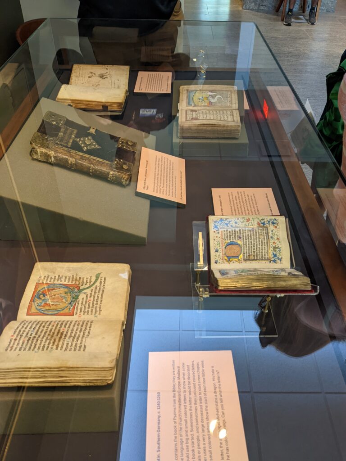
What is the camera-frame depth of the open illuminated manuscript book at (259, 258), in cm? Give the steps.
Edge pixels: (212, 279), (310, 279)
Physical span across the view ≈ 25.4 cm
Apparent span = 310 - 212 = 98 px
Focal length ≈ 390 px
Depth = focal length * physical span / apparent span = 390 * 25.4 / 98 = 101.1 cm
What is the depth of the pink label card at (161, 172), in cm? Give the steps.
Edge pixels: (142, 147), (185, 204)
Physical span across the view ≈ 24.6 cm
Apparent span = sqrt((185 - 142)^2 + (204 - 147)^2) = 71 px
Depth = focal length * physical span / apparent span = 390 * 24.6 / 71 = 135.1 cm
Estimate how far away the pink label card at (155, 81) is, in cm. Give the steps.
Edge pixels: (135, 82), (171, 82)
Physical span across the view ≈ 17.1 cm
Apparent span = 171 - 135 = 36 px
Depth = focal length * physical span / apparent span = 390 * 17.1 / 36 = 185.3 cm
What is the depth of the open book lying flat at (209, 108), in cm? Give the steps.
Edge pixels: (177, 112), (239, 112)
Physical span across the view ≈ 24.9 cm
Apparent span = 239 - 177 = 62 px
Depth = focal length * physical span / apparent span = 390 * 24.9 / 62 = 156.6 cm
